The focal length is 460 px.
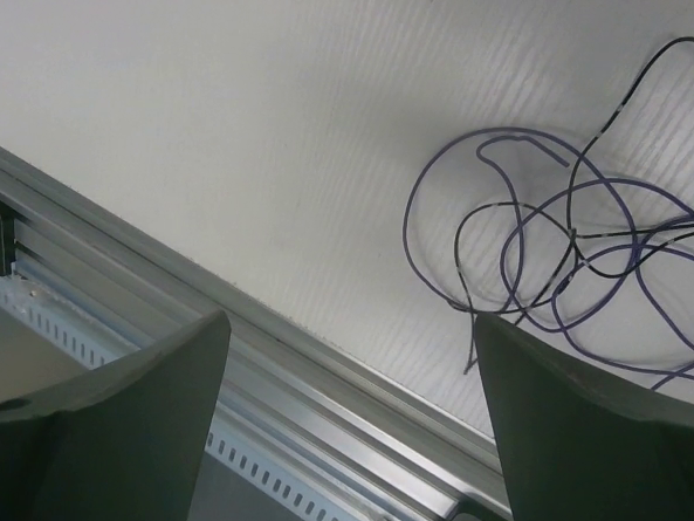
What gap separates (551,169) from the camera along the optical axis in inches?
7.96

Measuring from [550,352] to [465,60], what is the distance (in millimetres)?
147

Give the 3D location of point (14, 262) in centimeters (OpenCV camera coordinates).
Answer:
(-29.2, 0.2, 40.0)

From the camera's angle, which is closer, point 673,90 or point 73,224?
point 673,90

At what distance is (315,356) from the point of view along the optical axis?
0.979 ft

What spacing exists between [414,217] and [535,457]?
15.2cm

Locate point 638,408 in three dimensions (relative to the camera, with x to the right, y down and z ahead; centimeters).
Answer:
(4.7, 2.4, 7.2)

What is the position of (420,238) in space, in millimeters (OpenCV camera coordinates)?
(38, -12, 239)

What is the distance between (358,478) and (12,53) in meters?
0.379

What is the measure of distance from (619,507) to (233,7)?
26.1 centimetres

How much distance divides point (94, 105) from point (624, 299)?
0.331 m

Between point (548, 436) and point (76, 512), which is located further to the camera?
point (548, 436)

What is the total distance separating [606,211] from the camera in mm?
198

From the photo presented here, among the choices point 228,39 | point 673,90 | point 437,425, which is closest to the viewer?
point 673,90

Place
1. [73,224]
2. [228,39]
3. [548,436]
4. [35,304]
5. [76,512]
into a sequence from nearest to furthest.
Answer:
[76,512], [548,436], [228,39], [73,224], [35,304]

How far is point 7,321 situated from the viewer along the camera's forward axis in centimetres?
44.3

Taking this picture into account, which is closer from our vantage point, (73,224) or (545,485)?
(545,485)

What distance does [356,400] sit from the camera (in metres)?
0.298

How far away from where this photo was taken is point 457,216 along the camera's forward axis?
22.7cm

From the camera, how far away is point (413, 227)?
238 mm

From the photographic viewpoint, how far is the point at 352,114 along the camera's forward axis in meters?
0.232

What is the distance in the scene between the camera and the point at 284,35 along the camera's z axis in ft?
0.764

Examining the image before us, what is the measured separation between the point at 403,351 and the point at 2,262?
0.356m
